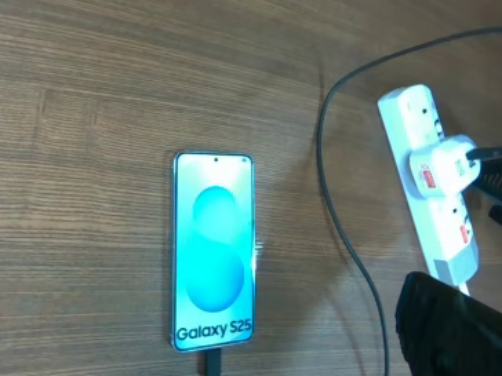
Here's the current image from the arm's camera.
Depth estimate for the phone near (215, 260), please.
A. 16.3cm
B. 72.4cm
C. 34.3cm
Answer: C.
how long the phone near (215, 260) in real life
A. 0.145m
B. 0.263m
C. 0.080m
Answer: A.
